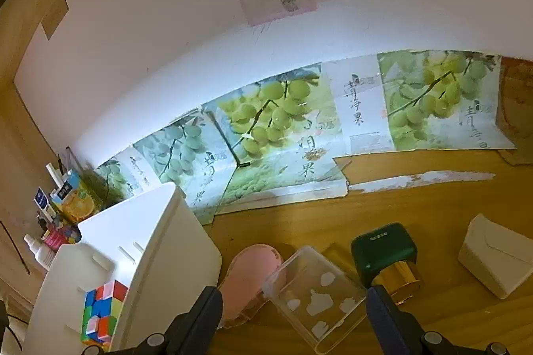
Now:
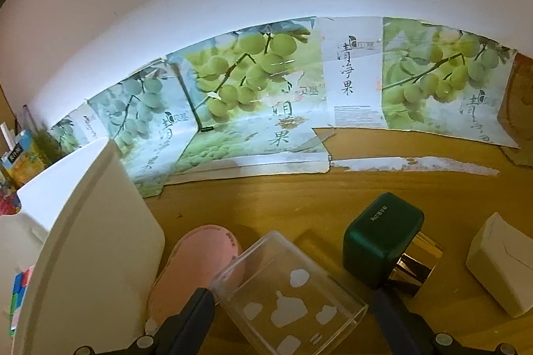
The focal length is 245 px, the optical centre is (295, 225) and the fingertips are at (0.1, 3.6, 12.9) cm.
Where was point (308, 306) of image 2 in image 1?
[334, 299]
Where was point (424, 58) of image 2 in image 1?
[419, 82]
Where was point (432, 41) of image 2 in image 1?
[423, 66]
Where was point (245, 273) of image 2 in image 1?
[287, 277]
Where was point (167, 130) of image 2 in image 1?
[210, 167]
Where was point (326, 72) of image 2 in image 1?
[338, 108]
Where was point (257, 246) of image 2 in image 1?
[294, 257]
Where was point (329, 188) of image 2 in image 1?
[348, 209]
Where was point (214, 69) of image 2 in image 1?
[244, 115]
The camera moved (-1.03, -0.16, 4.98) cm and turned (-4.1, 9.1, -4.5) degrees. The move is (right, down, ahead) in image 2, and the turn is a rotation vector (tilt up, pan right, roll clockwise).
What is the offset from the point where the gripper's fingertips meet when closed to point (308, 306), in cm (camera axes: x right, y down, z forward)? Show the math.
Match in image 1: (334, 299)
Lens distortion: small
Without the rotation = (334, 299) rotated by (4.1, -9.1, 4.5) degrees = (289, 281)
Parallax in y = 281 - 306 = -25 px
Pixels from centre = 281 - 225 = 56 px
Depth = (focal length * move down - pixels from centre * move ahead) / parallax = (245 * (-0.16) - 56 * 4.98) / (-25) = (-39.2 - 278.88) / (-25) = -318.08 / (-25) = 12.7 cm
Right of the camera ≈ 0.7 cm
Down from the camera ≈ 4.4 cm
Offset = (right, down, depth) - fingertips = (0.7, 4.4, 12.7) - (0.1, 3.6, 12.9) = (0.6, 0.8, -0.2) cm
If I closed now, would that point be between the fingertips? yes
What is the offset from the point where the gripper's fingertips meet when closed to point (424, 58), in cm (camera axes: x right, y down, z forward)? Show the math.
Match in image 1: (419, 82)
Lens distortion: too large to triangulate
Depth by eye ≈ 17.6 cm
Right of the camera ≈ 12.9 cm
Down from the camera ≈ -16.5 cm
Offset = (right, down, depth) - fingertips = (12.9, -16.5, 17.6) - (0.1, 3.6, 12.9) = (12.8, -20.1, 4.7) cm
If I closed now, would that point be between the fingertips? no
